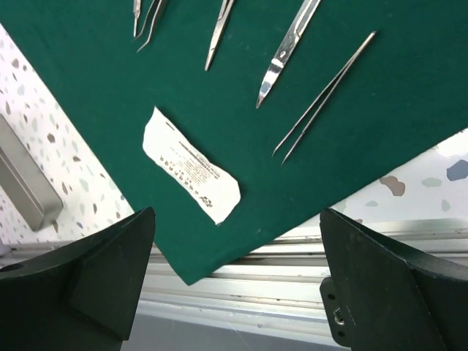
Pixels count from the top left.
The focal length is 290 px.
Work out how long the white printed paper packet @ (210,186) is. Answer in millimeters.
129
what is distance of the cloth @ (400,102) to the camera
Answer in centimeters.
19.0
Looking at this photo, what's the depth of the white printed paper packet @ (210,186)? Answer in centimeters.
29.4
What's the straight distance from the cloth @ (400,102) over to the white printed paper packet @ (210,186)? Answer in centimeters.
18.2
